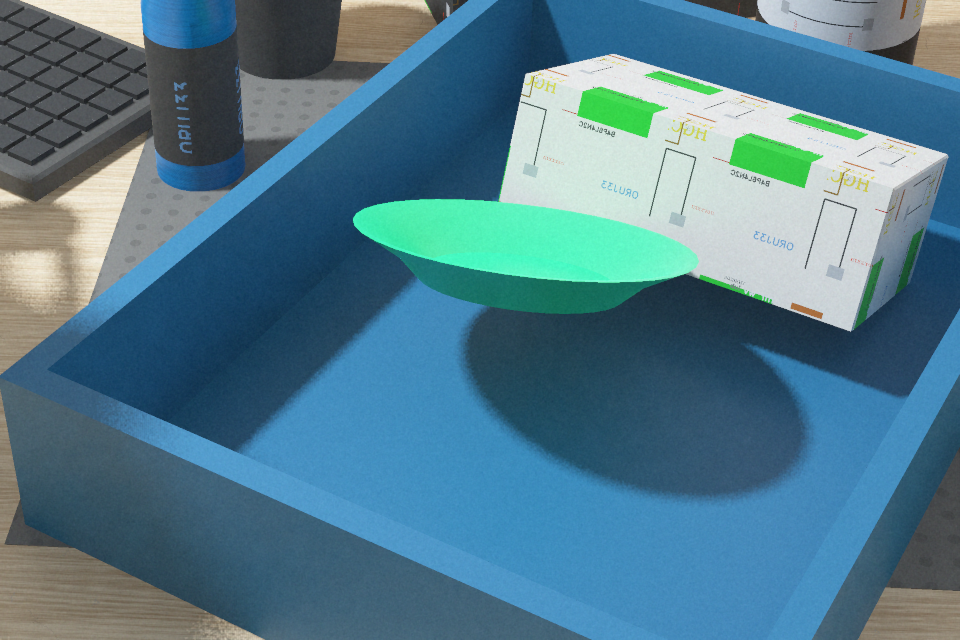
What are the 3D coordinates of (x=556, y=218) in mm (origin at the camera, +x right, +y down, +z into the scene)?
(34, -45, 770)

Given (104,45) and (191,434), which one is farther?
(104,45)

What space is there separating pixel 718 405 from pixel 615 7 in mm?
242

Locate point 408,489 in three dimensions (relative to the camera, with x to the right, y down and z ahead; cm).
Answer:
(-2.9, 6.8, 69.7)

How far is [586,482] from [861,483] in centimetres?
13.4

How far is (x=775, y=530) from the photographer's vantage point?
0.685 metres

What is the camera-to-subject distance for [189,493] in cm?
61.1

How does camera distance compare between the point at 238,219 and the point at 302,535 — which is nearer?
the point at 302,535

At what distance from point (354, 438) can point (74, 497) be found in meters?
0.122

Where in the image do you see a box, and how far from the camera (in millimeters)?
(729, 182), 740 millimeters

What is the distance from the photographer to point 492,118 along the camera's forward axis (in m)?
0.912

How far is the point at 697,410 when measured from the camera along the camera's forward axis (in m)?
0.740

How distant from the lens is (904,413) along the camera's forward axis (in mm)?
632

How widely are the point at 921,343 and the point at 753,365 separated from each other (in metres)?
0.080

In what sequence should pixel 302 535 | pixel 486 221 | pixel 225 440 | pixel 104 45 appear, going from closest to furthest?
pixel 302 535
pixel 225 440
pixel 486 221
pixel 104 45

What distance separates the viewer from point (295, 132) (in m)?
0.908

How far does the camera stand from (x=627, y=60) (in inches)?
33.37

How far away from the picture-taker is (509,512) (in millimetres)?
688
